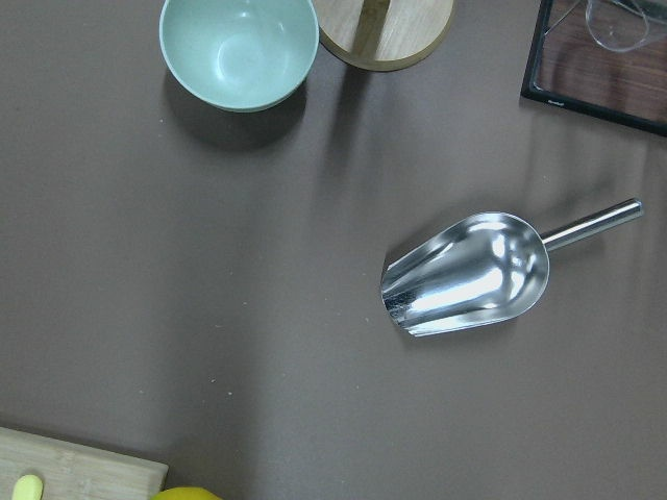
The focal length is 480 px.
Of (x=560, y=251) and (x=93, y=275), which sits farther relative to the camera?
(x=560, y=251)

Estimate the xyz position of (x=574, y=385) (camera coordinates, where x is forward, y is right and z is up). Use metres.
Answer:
(0.467, 0.233, -0.134)

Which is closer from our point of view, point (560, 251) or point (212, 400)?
point (212, 400)

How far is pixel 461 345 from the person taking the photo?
0.462 meters

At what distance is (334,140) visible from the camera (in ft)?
1.533

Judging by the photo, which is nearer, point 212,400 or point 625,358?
point 212,400

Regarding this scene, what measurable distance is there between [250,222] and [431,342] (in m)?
0.207

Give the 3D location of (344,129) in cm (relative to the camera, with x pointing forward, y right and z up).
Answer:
(46.9, 0.9, 11.6)

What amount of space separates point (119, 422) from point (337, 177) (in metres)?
0.300

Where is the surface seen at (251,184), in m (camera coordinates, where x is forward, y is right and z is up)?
(0.458, -0.079, 0.061)

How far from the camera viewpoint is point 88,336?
1.434 ft

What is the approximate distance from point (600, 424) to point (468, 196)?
25.6cm

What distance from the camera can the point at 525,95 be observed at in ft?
1.580

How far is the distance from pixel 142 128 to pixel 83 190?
0.078 m

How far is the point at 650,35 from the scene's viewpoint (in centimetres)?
43.7

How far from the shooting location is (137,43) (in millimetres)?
460

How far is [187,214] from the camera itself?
1.482 feet

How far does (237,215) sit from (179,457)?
0.744 feet

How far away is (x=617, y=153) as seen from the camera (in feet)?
1.603

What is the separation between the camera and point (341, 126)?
0.469 meters

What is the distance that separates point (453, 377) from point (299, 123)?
0.285 meters
